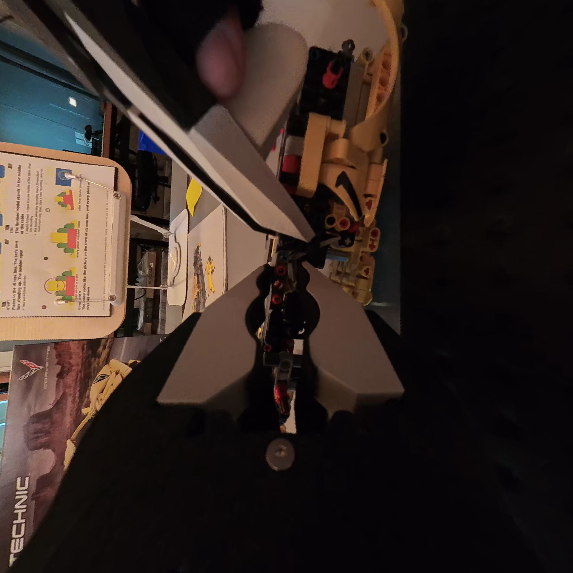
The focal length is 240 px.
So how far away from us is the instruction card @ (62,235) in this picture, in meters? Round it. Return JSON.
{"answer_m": 0.43}
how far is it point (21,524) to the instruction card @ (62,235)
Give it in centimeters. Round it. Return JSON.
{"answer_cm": 46}
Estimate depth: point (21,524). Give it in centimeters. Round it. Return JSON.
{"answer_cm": 37}
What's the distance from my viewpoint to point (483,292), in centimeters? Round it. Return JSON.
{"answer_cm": 11}
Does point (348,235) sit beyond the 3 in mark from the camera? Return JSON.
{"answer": true}
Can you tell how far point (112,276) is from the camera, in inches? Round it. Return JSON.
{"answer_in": 17}
